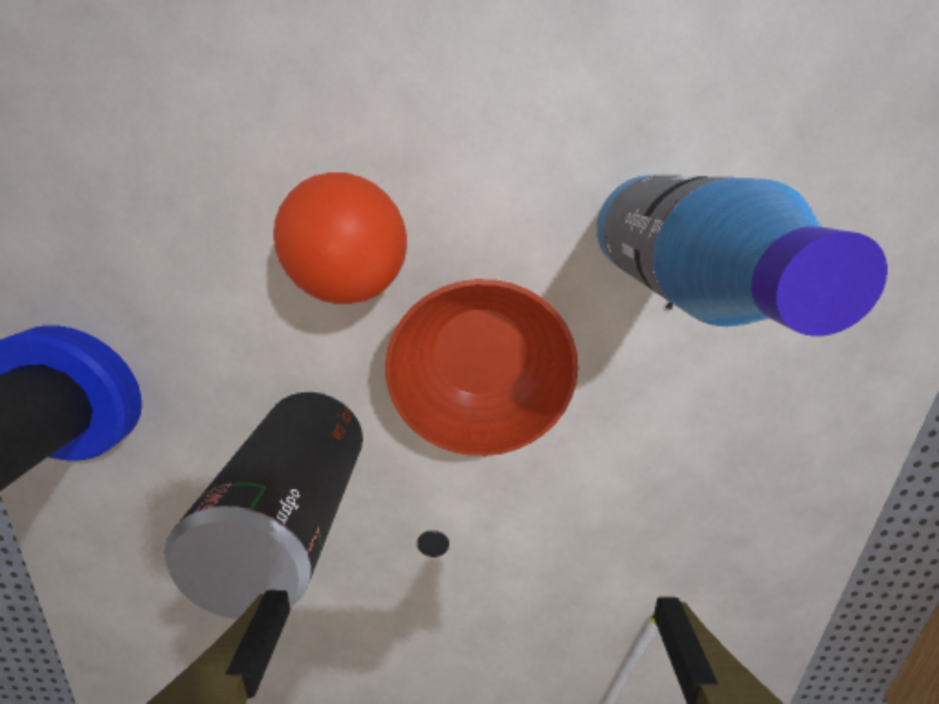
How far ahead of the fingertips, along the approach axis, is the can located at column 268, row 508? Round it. Around 7 cm forward.
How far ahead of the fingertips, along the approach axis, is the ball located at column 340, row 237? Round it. Around 11 cm forward.
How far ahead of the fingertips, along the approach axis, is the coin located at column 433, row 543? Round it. Around 18 cm forward.
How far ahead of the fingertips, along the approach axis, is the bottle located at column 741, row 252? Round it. Around 5 cm forward.
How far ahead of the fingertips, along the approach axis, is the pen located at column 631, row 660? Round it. Around 17 cm forward.
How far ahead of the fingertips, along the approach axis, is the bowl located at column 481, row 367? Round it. Around 18 cm forward.
